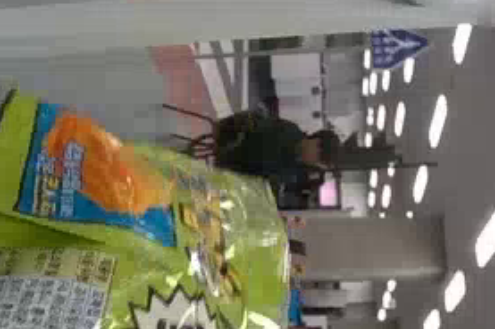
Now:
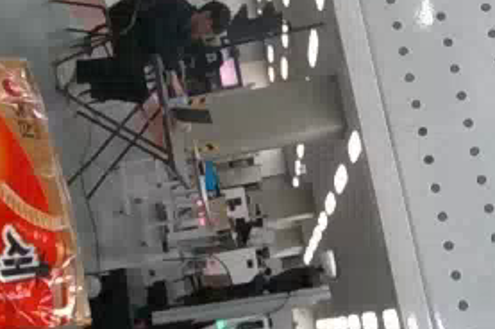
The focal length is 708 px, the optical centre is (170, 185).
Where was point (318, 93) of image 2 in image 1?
[422, 234]
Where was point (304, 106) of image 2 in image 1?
[403, 243]
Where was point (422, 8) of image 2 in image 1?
out of view
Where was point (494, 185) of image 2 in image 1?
out of view
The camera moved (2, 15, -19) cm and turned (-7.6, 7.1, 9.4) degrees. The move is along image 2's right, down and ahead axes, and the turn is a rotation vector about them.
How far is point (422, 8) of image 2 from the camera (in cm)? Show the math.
Same point in image 1: out of view, so can't triangulate
Depth by eye ≈ 40.2 cm
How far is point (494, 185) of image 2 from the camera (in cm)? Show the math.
Same point in image 1: out of view, so can't triangulate
Depth by eye ≈ 37.7 cm
